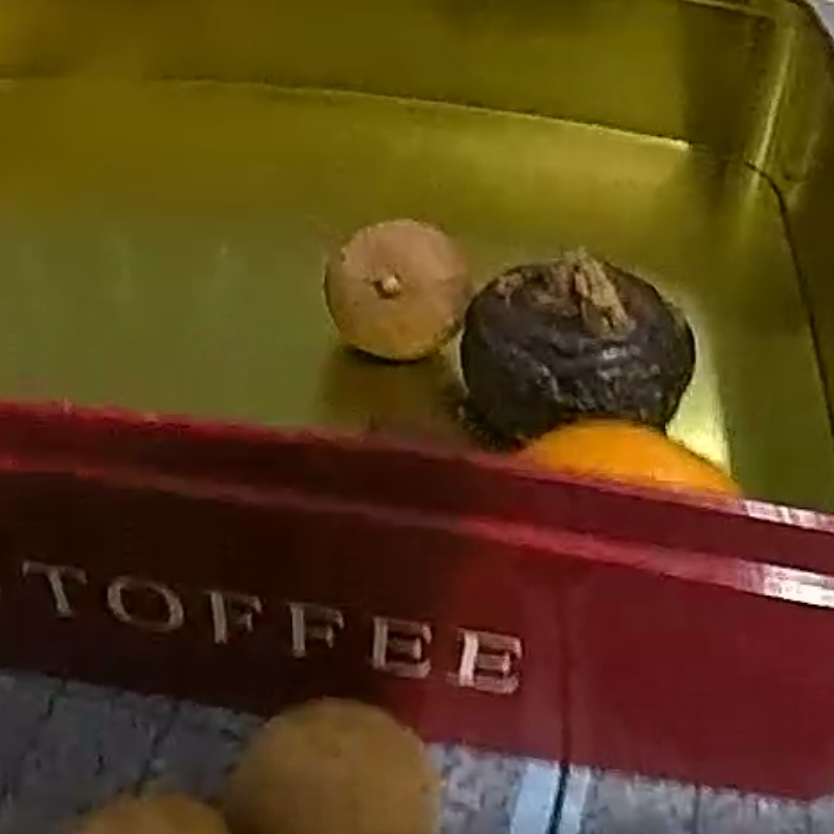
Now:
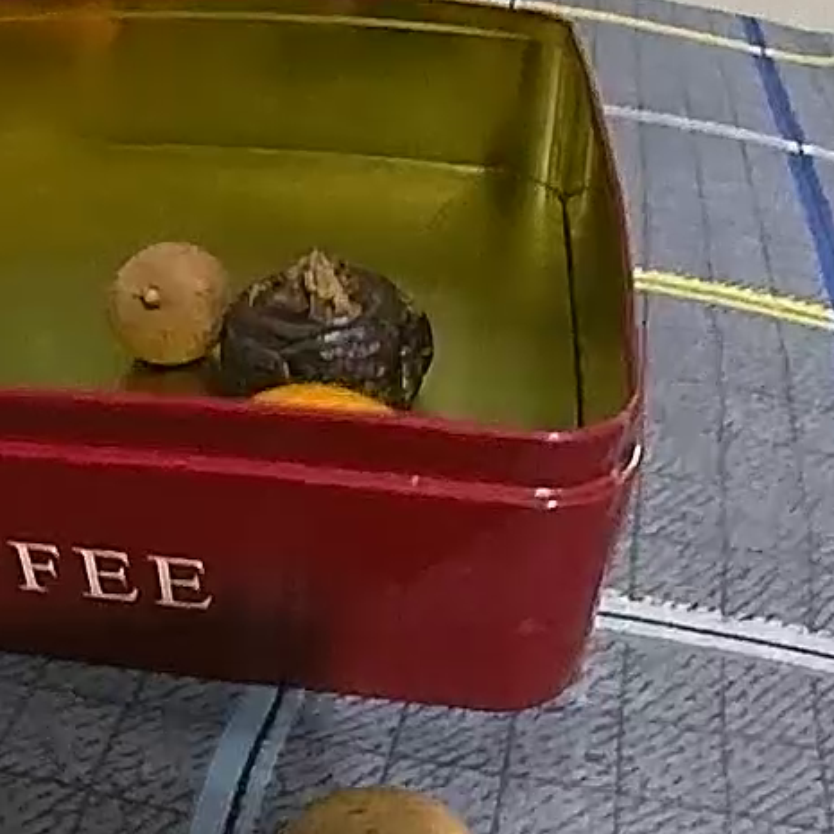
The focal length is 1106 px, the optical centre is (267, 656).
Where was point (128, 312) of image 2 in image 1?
[355, 297]
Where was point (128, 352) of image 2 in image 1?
[343, 338]
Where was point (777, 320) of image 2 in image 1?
out of view
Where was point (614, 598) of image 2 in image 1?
out of view
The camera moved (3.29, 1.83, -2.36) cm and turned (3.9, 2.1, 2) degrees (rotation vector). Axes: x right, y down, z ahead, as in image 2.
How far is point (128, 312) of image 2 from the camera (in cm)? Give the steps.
Same point in image 1: (355, 297)
Lens distortion: too large to triangulate
Depth: about 20.4 cm
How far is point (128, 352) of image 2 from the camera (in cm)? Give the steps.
Same point in image 1: (343, 338)
Lens distortion: too large to triangulate
Depth: about 22.0 cm
